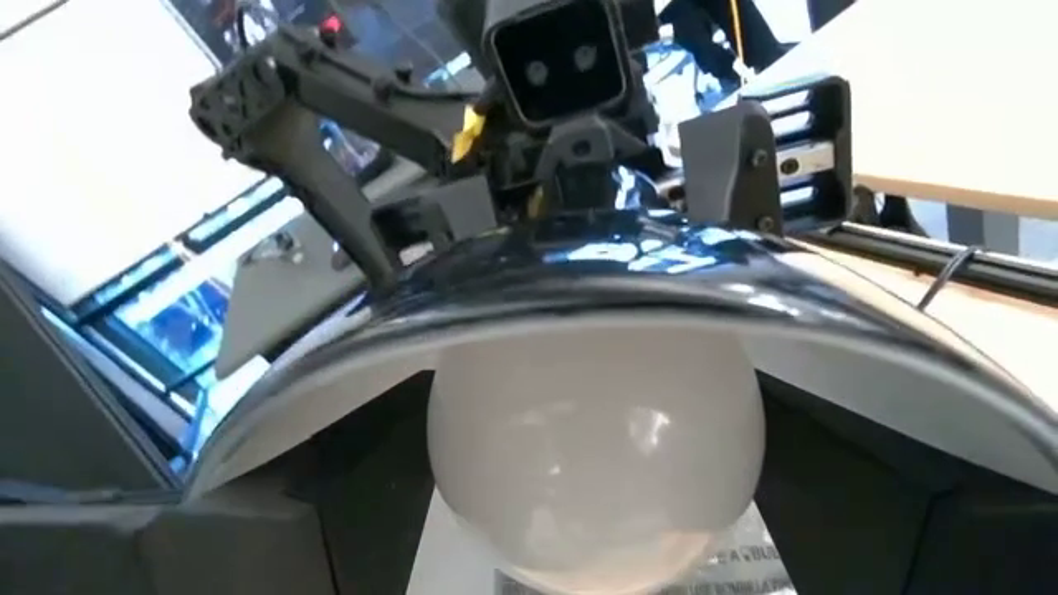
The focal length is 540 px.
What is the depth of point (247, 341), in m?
0.851
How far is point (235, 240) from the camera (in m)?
2.753
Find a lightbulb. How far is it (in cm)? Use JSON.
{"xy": [597, 422], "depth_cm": 8.2}
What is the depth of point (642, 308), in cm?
6.5
